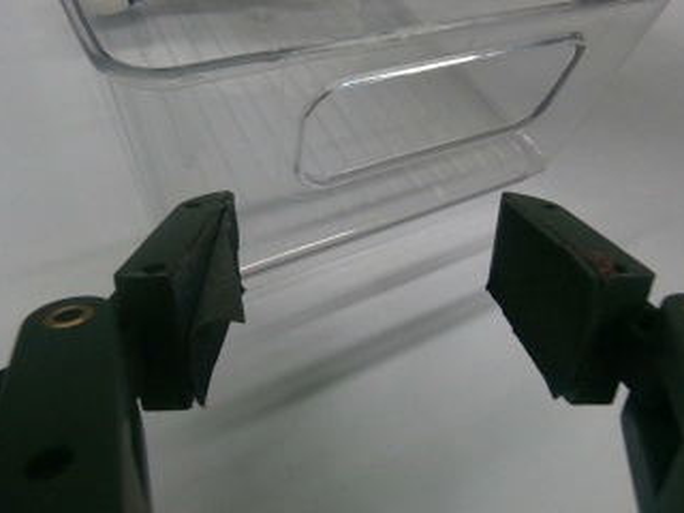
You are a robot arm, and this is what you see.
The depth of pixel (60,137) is 0.168m.
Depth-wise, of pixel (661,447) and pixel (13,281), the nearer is pixel (661,447).
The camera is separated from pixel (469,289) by 0.161m.
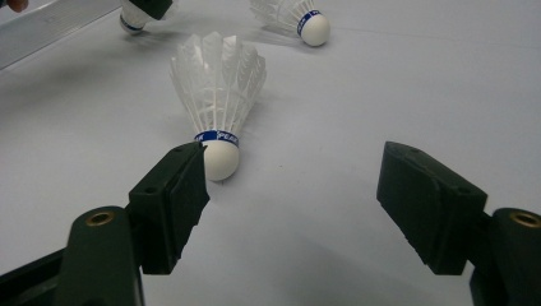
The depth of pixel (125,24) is 0.309m.
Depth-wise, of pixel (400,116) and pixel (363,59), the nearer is pixel (400,116).
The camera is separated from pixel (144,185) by 0.069m.
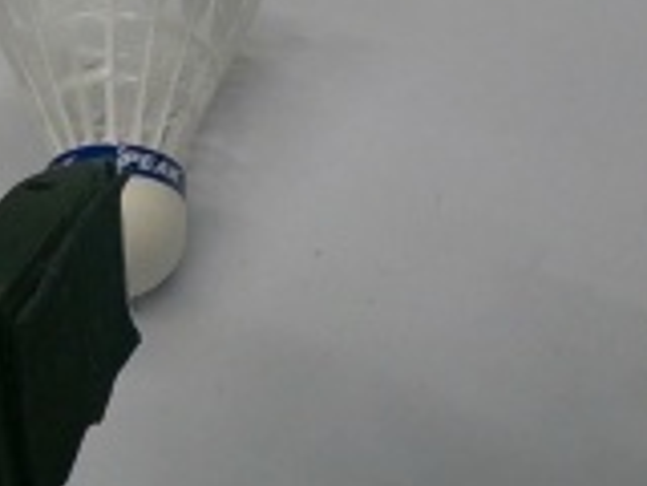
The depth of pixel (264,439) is 0.145m.
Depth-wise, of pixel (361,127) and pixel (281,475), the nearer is pixel (281,475).
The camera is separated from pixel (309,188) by 0.179m.
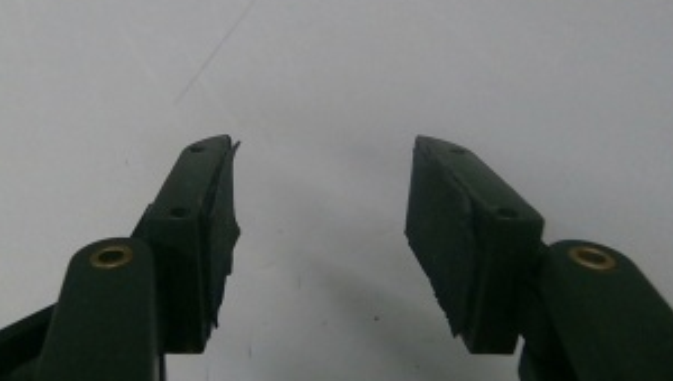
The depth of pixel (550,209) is 0.143m.
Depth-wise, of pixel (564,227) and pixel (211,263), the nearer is pixel (211,263).
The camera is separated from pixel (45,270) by 0.150m.
